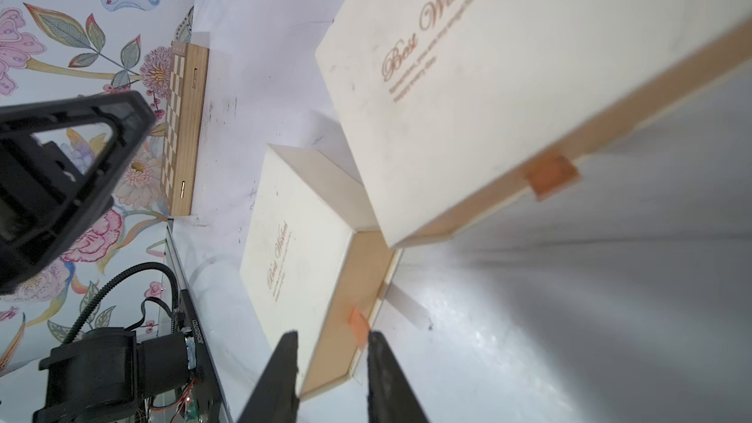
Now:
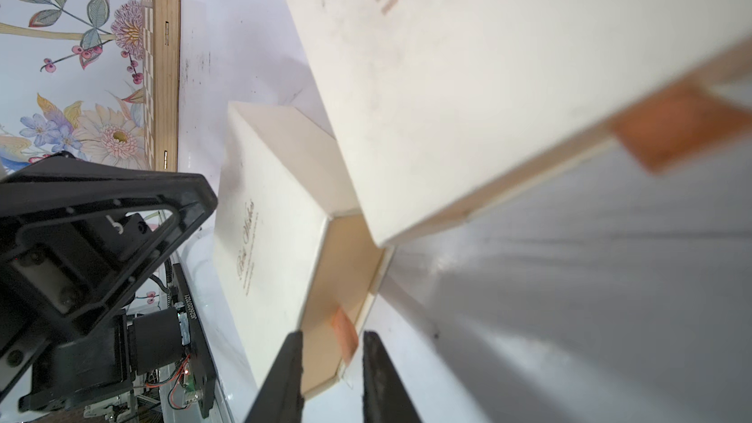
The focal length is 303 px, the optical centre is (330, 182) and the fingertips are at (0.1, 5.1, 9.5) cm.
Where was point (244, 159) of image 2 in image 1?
[280, 189]
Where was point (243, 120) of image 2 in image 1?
[279, 158]
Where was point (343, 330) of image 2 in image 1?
[360, 327]
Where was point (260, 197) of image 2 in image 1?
[293, 219]
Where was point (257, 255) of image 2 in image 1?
[288, 266]
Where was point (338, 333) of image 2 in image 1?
[354, 329]
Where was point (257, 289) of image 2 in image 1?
[286, 294]
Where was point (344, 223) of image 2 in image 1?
[365, 236]
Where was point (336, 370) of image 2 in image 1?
[347, 368]
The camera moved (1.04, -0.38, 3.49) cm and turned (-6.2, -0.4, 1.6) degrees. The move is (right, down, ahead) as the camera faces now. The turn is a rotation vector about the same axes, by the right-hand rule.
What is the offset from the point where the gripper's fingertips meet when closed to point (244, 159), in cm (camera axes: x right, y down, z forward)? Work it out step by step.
Match in image 1: (280, 189)
Lens distortion: small
Corrected for the turn = (280, 189) rotated by (6.2, 0.4, -1.6) degrees = (282, 158)
Parallax in x = 282 - 244 = 38 px
Pixels from centre = 282 - 330 = -48 px
Depth = (focal length × move right - pixels from centre × move ahead) / parallax = (303 × 1.04 - (-48) × 3.49) / 38 = (315.12 - (-167.52)) / 38 = 482.64 / 38 = 12.7 cm
Right of the camera = (x - centre x) × depth / focal length = (244 - 330) × 12.7 / 303 = -3.6 cm
Down from the camera = (y - centre y) × depth / focal length = (159 - 182) × 12.7 / 303 = -1.0 cm
From the fingertips = (right, down, depth) - fingertips = (-3.6, -1.0, 12.7) - (0.1, 5.1, 9.5) = (-3.7, -6.1, 3.2) cm
Would closing now pinch that exact spot? no
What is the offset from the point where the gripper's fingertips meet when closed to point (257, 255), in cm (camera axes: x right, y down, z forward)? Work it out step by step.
Match in image 1: (288, 266)
Lens distortion: small
Corrected for the turn = (288, 266) rotated by (6.2, 0.4, -1.6) degrees = (293, 233)
Parallax in x = 293 - 257 = 36 px
Pixels from centre = 293 - 330 = -37 px
Depth = (focal length × move right - pixels from centre × move ahead) / parallax = (303 × 1.04 - (-37) × 3.49) / 36 = (315.12 - (-129.13)) / 36 = 444.25 / 36 = 12.3 cm
Right of the camera ≈ -2.9 cm
Down from the camera ≈ 2.8 cm
From the fingertips = (right, down, depth) - fingertips = (-2.9, 2.8, 12.3) - (0.1, 5.1, 9.5) = (-3.0, -2.3, 2.8) cm
Would closing now pinch that exact spot? no
